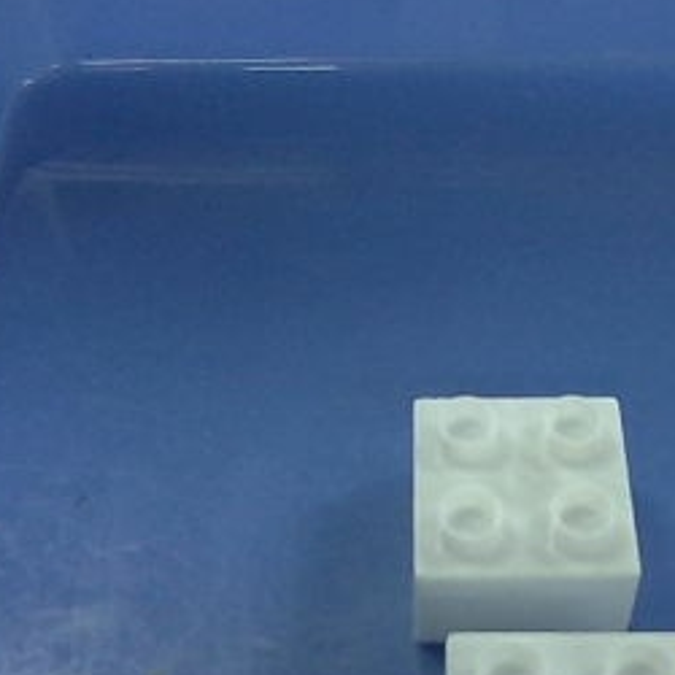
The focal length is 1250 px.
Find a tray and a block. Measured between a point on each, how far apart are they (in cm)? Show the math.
Tray: at (14, 652), depth ≈ 18.5 cm
Block: at (525, 522), depth ≈ 18.1 cm
Offset across the image ≈ 7.8 cm
Depth offset = 18.5 - 18.1 = 0.4 cm
Total distance = sqrt(offset across the image^2 + depth offset^2) = sqrt(7.8^2 + 0.4^2) = 7.8 cm
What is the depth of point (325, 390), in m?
0.220
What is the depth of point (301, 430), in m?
0.214
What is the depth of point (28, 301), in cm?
23.2
